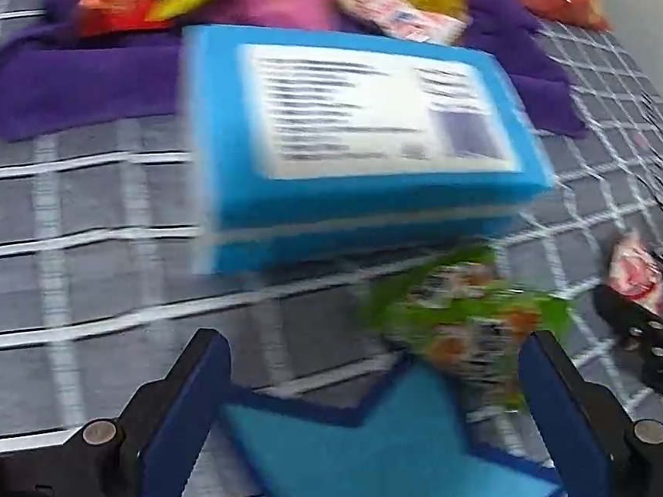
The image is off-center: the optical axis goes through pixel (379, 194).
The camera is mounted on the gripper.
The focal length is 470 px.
### What is the 3D position of the green snack packet relative to the camera, given as x, y, z in centimetres with axes x right, y down, z forward?
(3.0, 3.8, 17.6)

### Hey, could you tell me where the blue tissue pack sits relative to the gripper camera? Give me x, y, z in centimetres, with the axes defined as x right, y down, z forward.
(-1.7, -2.5, 16.8)

